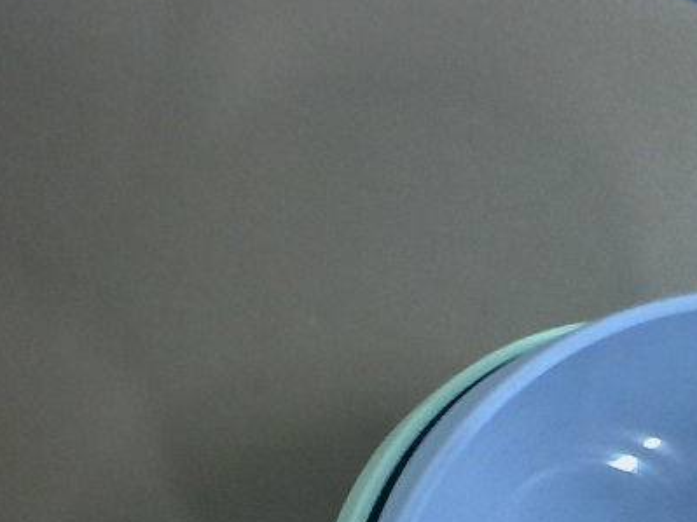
> For this image, determine the depth of the surface at (290, 432). Give it in inches.
It's about 9.2 in away.
> Work out how far the blue bowl near (650, 512) is from the camera's viewpoint. Give it in inches.
The blue bowl near (650, 512) sits about 8.3 in away.
> I need the actual distance from the blue bowl near (650, 512) to the surface at (400, 418), not the on-screen one. Give it in inches.
Straight line: 2.8 in.
> what depth is the surface at (668, 9) at
Give it in inches.
Depth: 9.9 in.
> From this vantage point, how far off is the surface at (301, 102) (inches)?
Looks like 9.0 in.
